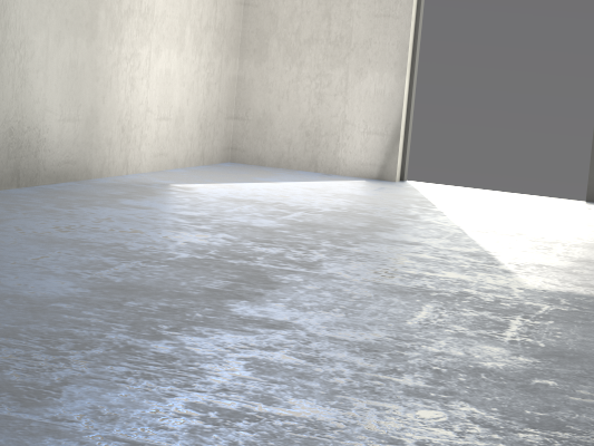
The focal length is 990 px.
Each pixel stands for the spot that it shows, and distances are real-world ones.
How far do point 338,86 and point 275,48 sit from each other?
1.70 feet

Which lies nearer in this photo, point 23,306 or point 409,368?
point 409,368

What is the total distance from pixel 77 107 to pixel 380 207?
1600 millimetres

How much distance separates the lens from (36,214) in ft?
13.0

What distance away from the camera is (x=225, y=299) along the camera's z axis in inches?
109

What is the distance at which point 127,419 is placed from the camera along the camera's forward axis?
1790mm

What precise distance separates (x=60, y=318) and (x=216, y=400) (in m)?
0.67

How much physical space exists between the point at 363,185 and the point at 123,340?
13.1 ft

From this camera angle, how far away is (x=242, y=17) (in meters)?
6.81

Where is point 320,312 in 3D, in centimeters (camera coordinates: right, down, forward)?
(6, 24, 269)

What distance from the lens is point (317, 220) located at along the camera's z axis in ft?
14.6

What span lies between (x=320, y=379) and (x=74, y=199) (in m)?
2.64

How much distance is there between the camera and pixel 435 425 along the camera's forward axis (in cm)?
186

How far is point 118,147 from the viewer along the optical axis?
216 inches

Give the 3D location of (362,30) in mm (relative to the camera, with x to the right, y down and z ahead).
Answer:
(437, -1286, 6545)

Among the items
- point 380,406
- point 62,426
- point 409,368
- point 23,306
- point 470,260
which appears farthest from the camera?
point 470,260

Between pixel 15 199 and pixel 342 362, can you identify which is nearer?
pixel 342 362

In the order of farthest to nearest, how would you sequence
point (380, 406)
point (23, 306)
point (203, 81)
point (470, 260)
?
point (203, 81)
point (470, 260)
point (23, 306)
point (380, 406)

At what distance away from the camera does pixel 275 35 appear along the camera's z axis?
6.75 m

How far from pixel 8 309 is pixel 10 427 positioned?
2.66 ft

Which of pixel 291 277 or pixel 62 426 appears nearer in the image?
pixel 62 426

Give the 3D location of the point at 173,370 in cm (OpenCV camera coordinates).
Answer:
(-25, 30, 209)

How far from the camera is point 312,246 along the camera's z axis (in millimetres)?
3730
